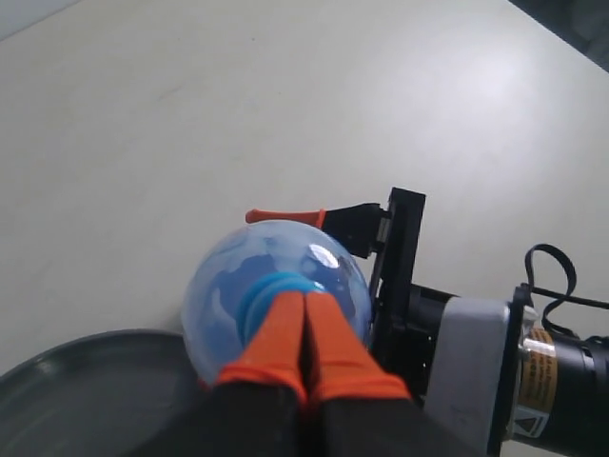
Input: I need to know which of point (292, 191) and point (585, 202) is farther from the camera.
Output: point (585, 202)
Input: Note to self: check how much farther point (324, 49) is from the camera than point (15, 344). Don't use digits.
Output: eighteen centimetres
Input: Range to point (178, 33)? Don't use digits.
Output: forty-five centimetres
